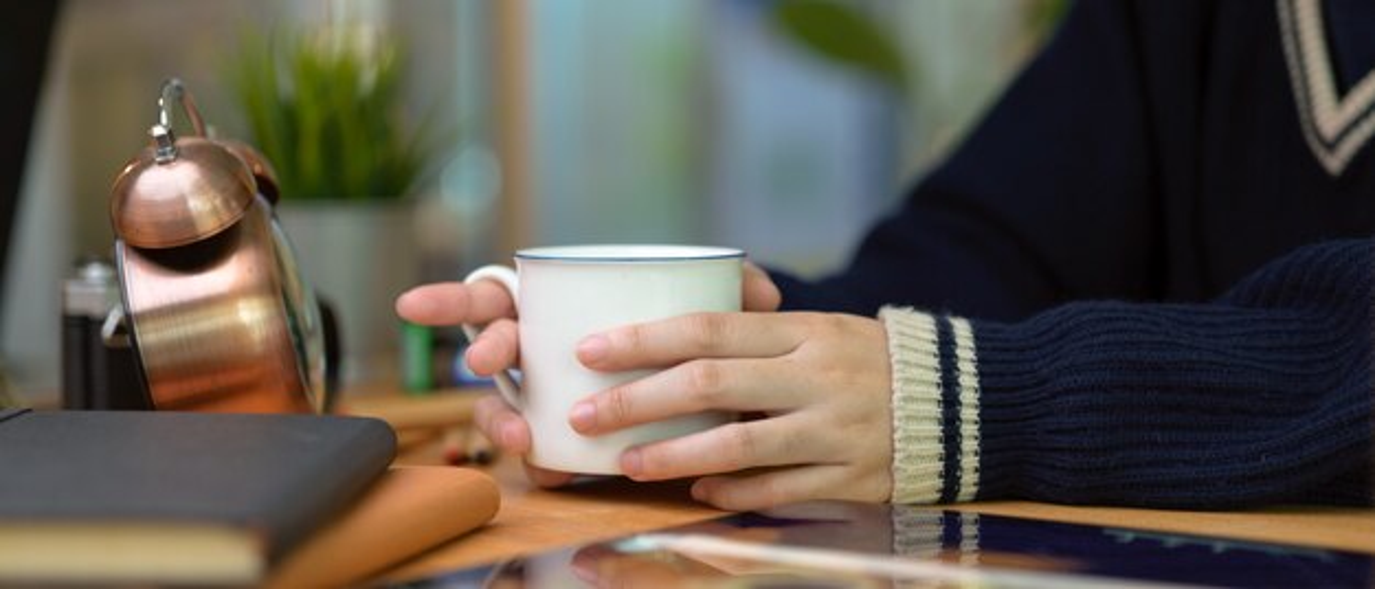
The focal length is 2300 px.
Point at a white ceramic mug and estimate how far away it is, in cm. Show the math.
Pixel: (594, 308)
Endpoints: (528, 458), (673, 247)
Span in the image = √((673 − 528)² + (458 − 247)²) = 256 px
Physical span ≈ 9.4 cm
Depth = focal length × physical span / span in the image = 2300 × 9.4 / 256 = 84.5 cm
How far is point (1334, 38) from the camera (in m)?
1.04
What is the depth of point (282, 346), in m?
0.89
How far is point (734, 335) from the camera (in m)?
0.84
